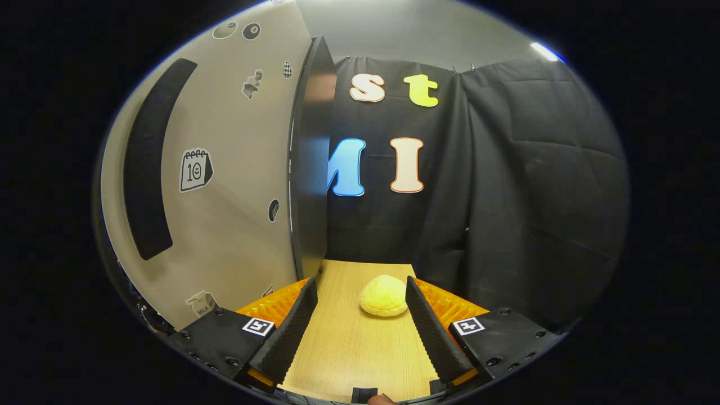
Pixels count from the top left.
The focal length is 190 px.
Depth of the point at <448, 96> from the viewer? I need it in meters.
0.693 m
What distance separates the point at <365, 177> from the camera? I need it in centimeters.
78.7 cm
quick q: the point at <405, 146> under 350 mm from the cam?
No
